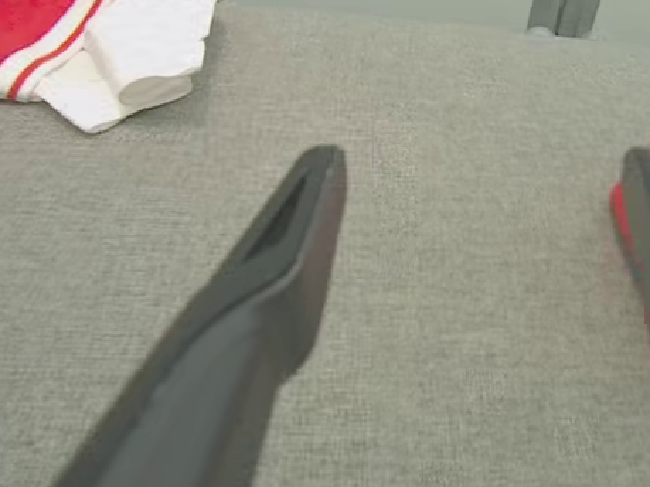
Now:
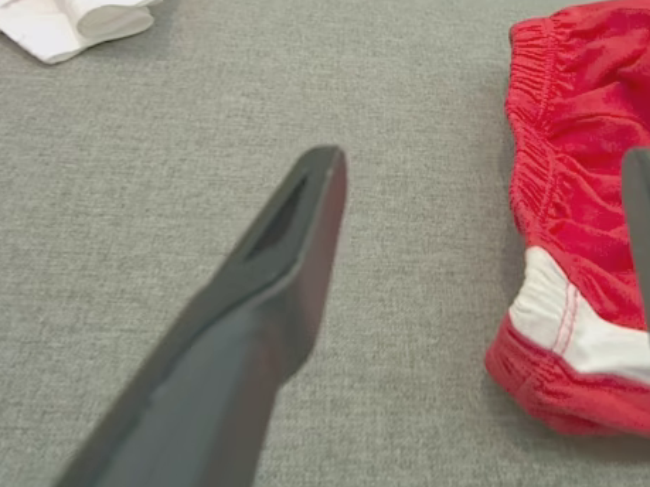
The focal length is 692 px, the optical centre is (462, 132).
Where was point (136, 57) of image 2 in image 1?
[176, 125]
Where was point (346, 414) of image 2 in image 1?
out of view
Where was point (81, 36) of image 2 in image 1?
[122, 104]
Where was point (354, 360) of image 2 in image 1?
[396, 450]
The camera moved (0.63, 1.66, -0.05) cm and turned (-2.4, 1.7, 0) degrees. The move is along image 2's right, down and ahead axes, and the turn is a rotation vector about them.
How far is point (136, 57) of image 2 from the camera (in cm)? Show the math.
Match in image 1: (176, 125)
Lens distortion: small
Corrected for the turn = (176, 125) rotated by (2.4, -1.7, 0) degrees = (151, 96)
Shift in y = 96 - 57 = 39 px
Pixels from centre = 96 - 132 = -36 px
Depth = (focal length * move down - pixels from centre * move ahead) / shift = (692 * 1.66 - (-36) * (-0.05)) / 39 = (1148.72 - 1.8) / 39 = 1146.92 / 39 = 29.4 cm
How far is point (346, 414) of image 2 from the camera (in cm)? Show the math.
Match in image 1: out of view, so can't triangulate
Depth by eye ~ 18.6 cm
